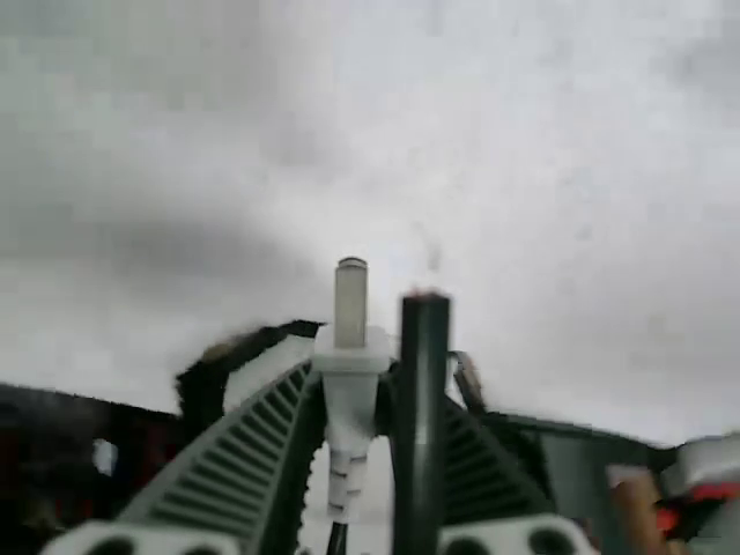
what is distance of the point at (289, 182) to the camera Along the camera's viewing axis, the point at (289, 182) is 15.7 centimeters out.
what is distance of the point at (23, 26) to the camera Along the camera's viewing axis, the point at (23, 26) is 12.6 centimeters out.
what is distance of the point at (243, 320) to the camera Along the camera's viewing axis, the point at (243, 320) is 21.1 centimeters out.
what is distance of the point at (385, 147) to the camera Along the camera's viewing axis, the point at (385, 147) is 14.5 centimeters out.
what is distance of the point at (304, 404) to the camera Along the camera's viewing axis, the point at (304, 404) is 10.9 centimeters out.
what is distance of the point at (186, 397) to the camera Along the camera's viewing axis, the point at (186, 397) is 25.5 centimeters out.
